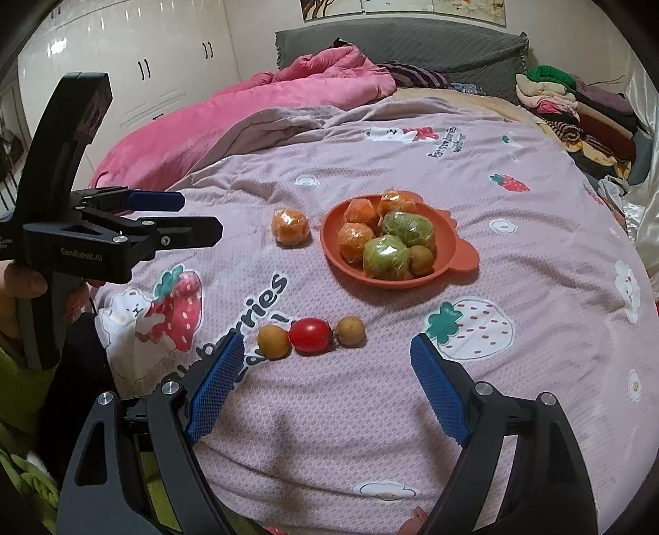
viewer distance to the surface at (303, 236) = 26.4 centimeters
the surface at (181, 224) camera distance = 12.4 centimeters
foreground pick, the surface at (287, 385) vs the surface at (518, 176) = the surface at (287, 385)
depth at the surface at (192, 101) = 183.9 centimeters
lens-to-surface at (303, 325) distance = 19.0 centimeters
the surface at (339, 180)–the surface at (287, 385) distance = 27.9 centimeters
